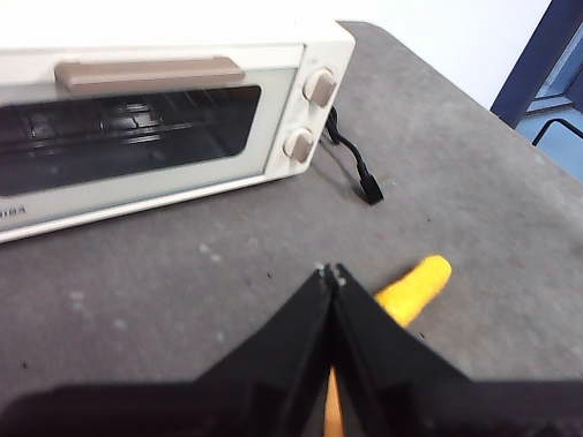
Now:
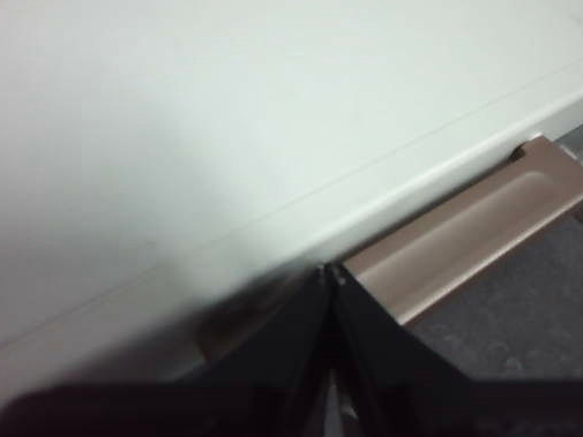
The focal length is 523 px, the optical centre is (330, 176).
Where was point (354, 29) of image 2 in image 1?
out of view
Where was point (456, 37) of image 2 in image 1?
[203, 13]
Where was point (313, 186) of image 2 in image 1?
[113, 32]
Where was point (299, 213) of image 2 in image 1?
[104, 37]
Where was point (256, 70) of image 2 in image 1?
[102, 0]
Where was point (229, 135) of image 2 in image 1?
[82, 13]
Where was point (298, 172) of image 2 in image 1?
[108, 28]
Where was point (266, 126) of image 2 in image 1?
[100, 14]
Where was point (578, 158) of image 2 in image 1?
[283, 106]
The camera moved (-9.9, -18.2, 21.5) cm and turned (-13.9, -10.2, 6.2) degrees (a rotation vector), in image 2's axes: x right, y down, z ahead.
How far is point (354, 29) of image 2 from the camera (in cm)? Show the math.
In image 1: out of view, so can't triangulate
Depth ≈ 19.5 cm
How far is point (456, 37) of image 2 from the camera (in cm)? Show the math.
In image 1: (203, 13)
Lens distortion: small
Without the rotation = (203, 13) rotated by (13.9, 10.2, -6.2) degrees = (265, -121)
Shift in x = 265 - 456 = -191 px
Pixels from centre = 265 - 330 = -65 px
Depth = (focal length × move right - pixels from centre × move ahead) / shift = (523 × (-9.9) - (-65) × 21.5) / (-191) = (-5177.7 - (-1397.5)) / (-191) = -3780.2 / (-191) = 19.8 cm
